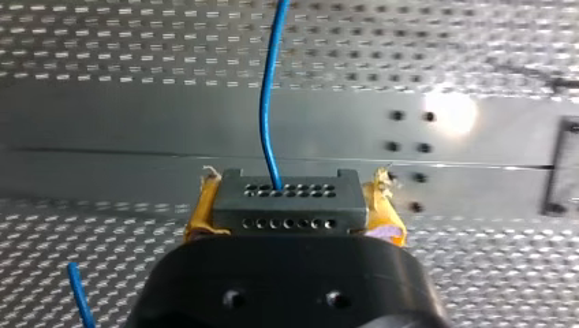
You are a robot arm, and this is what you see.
<question>how far apart the spot at pixel (552, 302) and the spot at pixel (474, 163)
Give it in centimetres. Number only.</question>
<answer>18.2</answer>
<question>How far off is the spot at pixel (227, 149) from whoever took this picture? Give it in centimetres. Number only.</question>
<answer>40.0</answer>
<question>The spot at pixel (552, 302) closer than 90 centimetres to the lens?</question>
<answer>yes</answer>
<question>Range to the spot at pixel (37, 178)? Give it in centimetres. Number only.</question>
<answer>40.7</answer>
